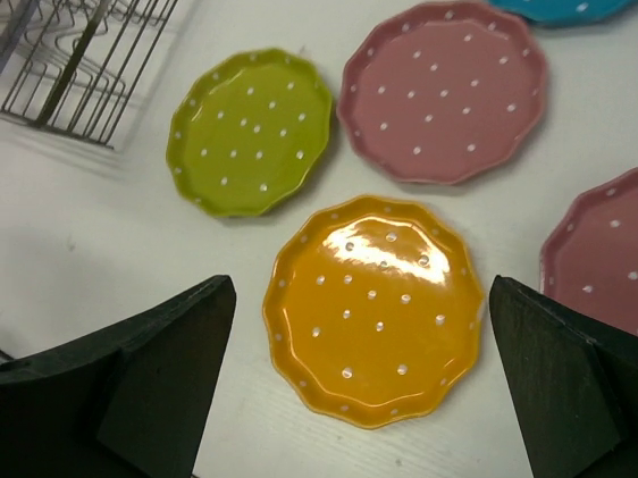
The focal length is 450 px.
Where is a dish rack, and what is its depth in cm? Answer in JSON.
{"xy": [57, 30], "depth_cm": 63.0}
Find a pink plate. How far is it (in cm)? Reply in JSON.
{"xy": [634, 257], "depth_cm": 34.2}
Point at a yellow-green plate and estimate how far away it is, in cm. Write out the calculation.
Location: (251, 125)
Endpoints: (201, 206), (297, 58)
Size in pixels = √((297 − 201)² + (206 − 58)²) = 176 px
Physical size ≈ 18.6 cm
Distance from the camera = focal length × physical size / size in pixels = 450 × 18.6 / 176 = 47.6 cm
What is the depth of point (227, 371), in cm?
42.3
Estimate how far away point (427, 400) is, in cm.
35.4
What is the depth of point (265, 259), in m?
0.442
